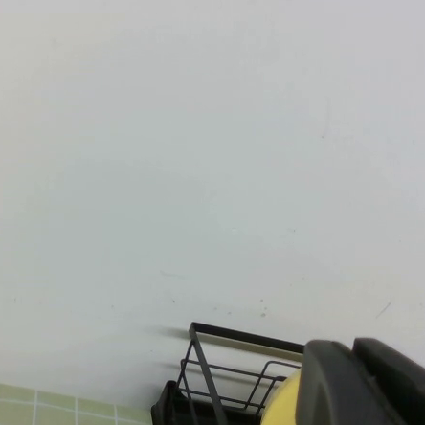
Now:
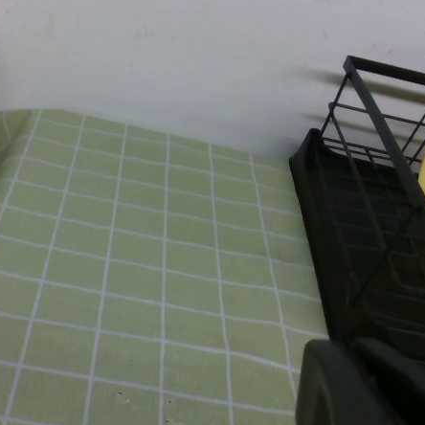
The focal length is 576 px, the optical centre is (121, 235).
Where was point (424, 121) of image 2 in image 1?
[265, 373]
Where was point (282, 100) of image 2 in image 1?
[140, 356]
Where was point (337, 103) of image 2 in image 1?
[188, 360]
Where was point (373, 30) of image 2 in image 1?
[210, 301]
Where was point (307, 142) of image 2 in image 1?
[165, 395]
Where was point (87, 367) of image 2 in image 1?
out of view
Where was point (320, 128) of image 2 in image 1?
[176, 380]
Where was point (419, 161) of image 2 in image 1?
[266, 407]
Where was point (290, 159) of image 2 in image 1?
[152, 408]
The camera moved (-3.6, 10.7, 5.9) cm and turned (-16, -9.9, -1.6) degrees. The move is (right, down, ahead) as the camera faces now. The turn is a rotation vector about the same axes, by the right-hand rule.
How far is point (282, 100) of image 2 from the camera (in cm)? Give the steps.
In image 1: (140, 356)
Lens distortion: small
Corrected for the turn = (140, 356) rotated by (16, 9.9, 1.6) degrees = (239, 196)
Parallax in y = 196 - 100 = 96 px
Pixels from centre = 196 - 235 = -39 px
Depth = (focal length * move down - pixels from centre * move ahead) / parallax = (576 * 10.7 - (-39) * 5.9) / 96 = (6163.2 - (-230.1)) / 96 = 6393.3 / 96 = 66.6 cm
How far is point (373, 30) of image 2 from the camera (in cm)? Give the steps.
In image 1: (210, 301)
Lens distortion: small
Corrected for the turn = (210, 301) rotated by (16, 9.9, 1.6) degrees = (318, 142)
Parallax in y = 142 - 30 = 112 px
Pixels from centre = 142 - 235 = -93 px
Depth = (focal length * move down - pixels from centre * move ahead) / parallax = (576 * 10.7 - (-93) * 5.9) / 112 = (6163.2 - (-548.7)) / 112 = 6711.9 / 112 = 59.9 cm
